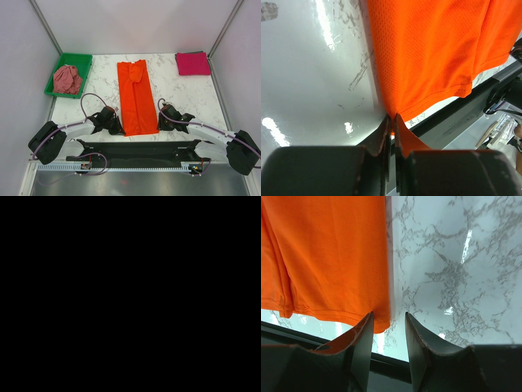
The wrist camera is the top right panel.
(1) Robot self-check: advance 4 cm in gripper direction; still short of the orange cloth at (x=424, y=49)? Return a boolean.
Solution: false
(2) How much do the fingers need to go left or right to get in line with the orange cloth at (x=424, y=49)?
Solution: 0.024 m right
